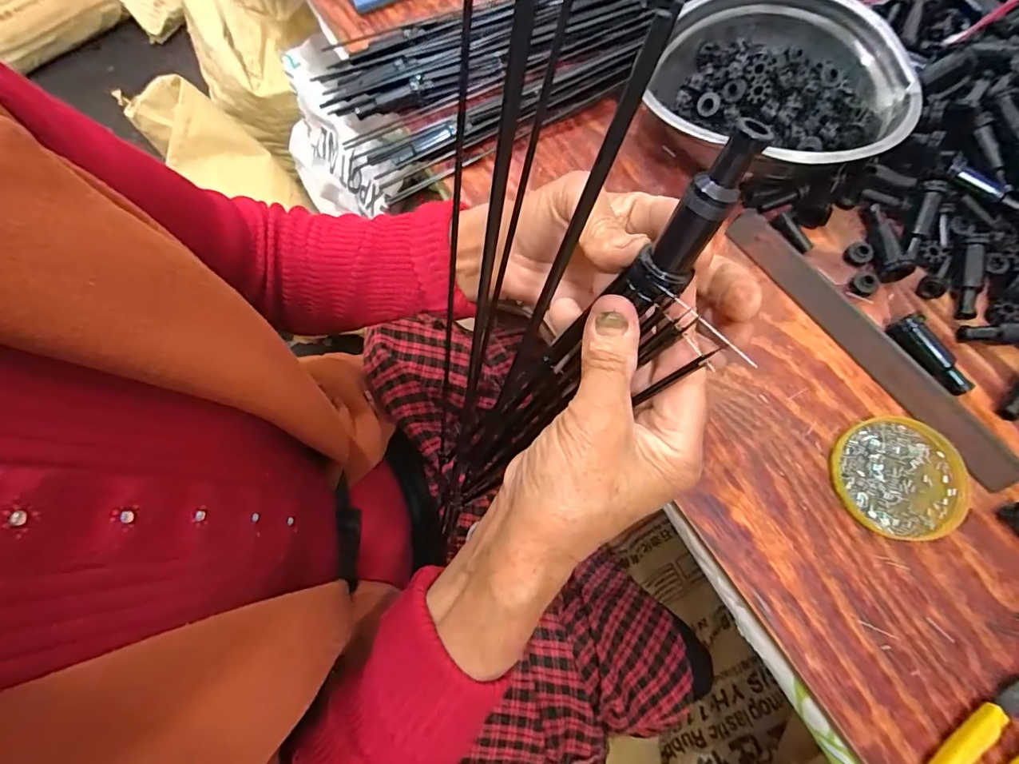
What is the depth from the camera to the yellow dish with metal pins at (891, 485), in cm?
34.6
